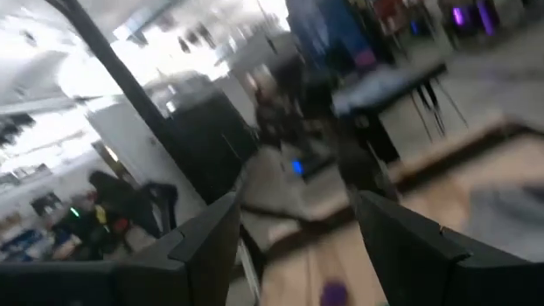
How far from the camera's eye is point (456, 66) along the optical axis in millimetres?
4003

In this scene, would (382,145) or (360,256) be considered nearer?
(360,256)

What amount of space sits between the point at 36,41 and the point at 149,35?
1.325 metres

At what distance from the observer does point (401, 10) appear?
4.839 metres

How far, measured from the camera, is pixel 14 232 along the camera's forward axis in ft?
11.277

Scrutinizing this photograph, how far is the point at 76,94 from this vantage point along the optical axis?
3473 millimetres

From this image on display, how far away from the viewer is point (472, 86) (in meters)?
3.175

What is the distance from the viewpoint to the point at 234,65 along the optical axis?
4.480m

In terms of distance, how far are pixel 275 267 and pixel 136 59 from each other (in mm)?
4196

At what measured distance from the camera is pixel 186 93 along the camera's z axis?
4.426 meters

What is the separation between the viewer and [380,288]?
20.44 inches

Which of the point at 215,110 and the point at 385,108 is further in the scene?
the point at 215,110

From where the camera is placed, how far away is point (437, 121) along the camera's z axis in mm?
1676

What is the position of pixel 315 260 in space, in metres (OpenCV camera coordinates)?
(0.107, 0.266, 0.703)

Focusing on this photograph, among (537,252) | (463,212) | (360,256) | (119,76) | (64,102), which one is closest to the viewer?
(537,252)

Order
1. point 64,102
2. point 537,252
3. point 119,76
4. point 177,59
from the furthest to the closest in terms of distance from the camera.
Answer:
point 177,59, point 64,102, point 119,76, point 537,252

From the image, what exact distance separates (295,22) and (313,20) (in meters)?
0.229

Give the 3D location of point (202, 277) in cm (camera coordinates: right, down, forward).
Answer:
(-1.6, 2.9, 6.7)

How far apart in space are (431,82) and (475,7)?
4.017 m

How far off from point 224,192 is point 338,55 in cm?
77.8

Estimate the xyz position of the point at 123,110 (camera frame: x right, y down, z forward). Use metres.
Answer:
(-2.072, -0.593, 3.957)

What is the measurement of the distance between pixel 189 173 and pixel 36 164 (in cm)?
403.4
